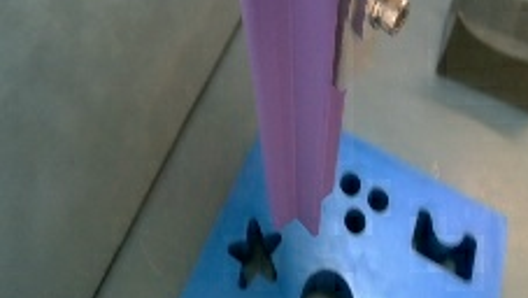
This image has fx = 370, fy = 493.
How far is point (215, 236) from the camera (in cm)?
31.0
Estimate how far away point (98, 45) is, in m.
0.352
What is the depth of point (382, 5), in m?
0.110
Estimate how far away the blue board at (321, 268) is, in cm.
30.3
